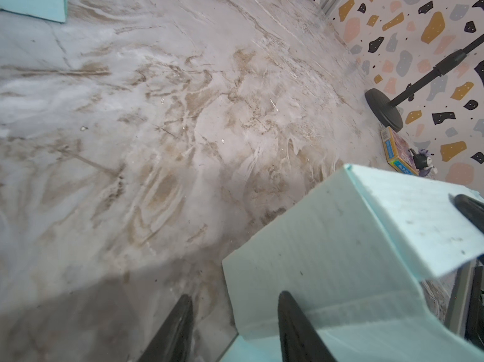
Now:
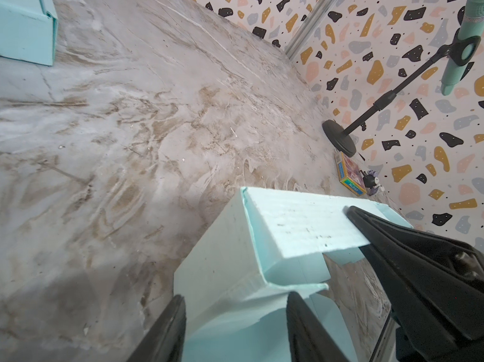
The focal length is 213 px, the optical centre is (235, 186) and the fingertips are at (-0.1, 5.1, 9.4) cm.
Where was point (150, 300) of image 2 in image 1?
[199, 319]
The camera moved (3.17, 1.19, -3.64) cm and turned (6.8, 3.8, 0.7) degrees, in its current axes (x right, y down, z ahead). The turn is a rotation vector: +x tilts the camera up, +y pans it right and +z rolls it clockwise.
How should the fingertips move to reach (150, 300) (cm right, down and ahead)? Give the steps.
Same point in image 1: (199, 319)
Lens distortion: small
Without the rotation = (199, 319) rotated by (-6.8, -3.8, -0.7) degrees = (182, 360)
Shift in y = 360 - 300 = 60 px
Pixels from centre = 360 - 186 = 174 px
Depth = (focal length * move down - pixels from centre * move ahead) / shift = (213 * 1.19 - 174 * (-3.64)) / 60 = (253.47 - (-633.36)) / 60 = 886.83 / 60 = 14.8 cm
Right of the camera ≈ -5.9 cm
Down from the camera ≈ 7.4 cm
From the fingertips = (right, down, depth) - fingertips = (-5.9, 7.4, 14.8) - (-0.1, 5.1, 9.4) = (-5.8, 2.3, 5.4) cm
If I closed now, would that point be between the fingertips? no
